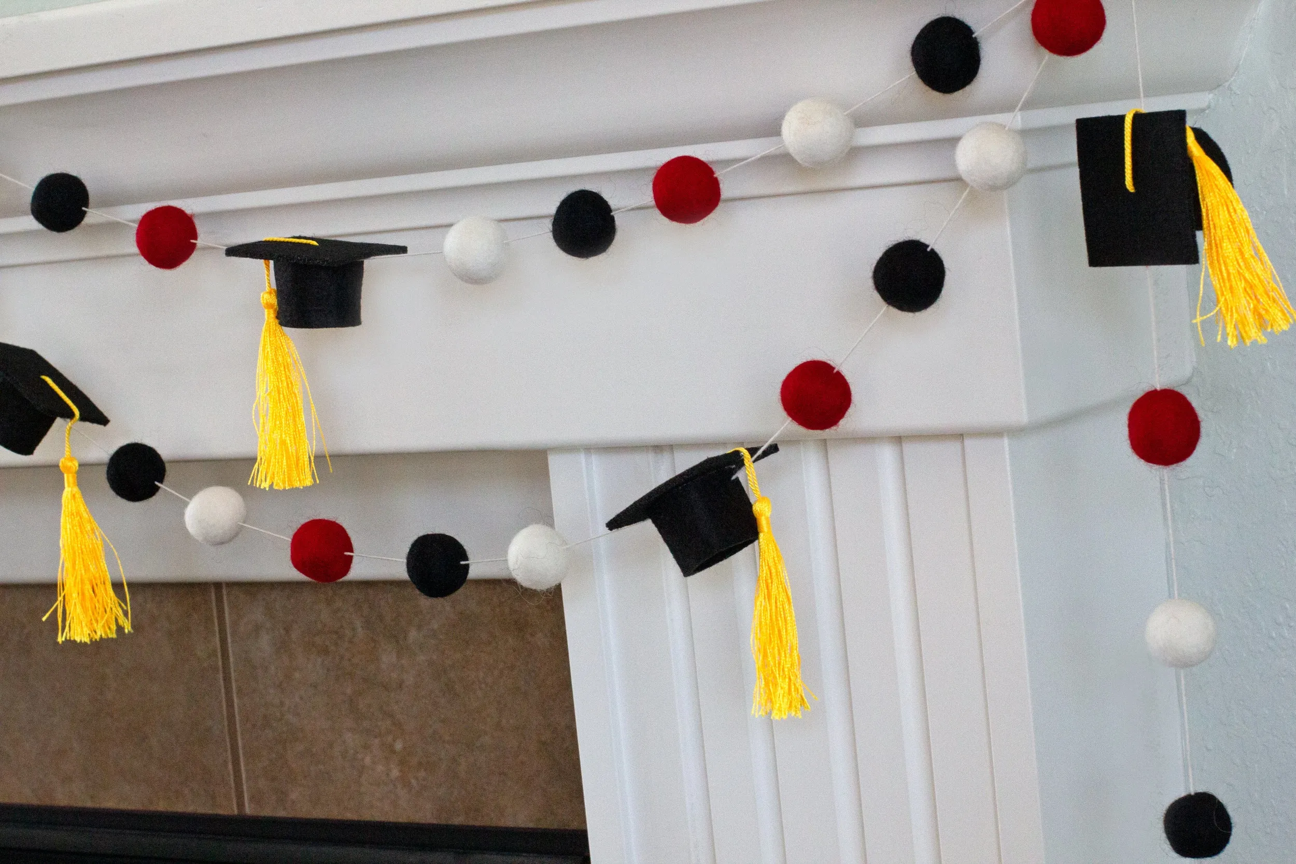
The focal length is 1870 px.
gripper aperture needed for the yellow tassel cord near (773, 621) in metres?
0.015 meters
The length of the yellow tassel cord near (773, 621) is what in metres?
0.093 meters
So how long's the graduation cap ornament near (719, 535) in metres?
0.090 meters
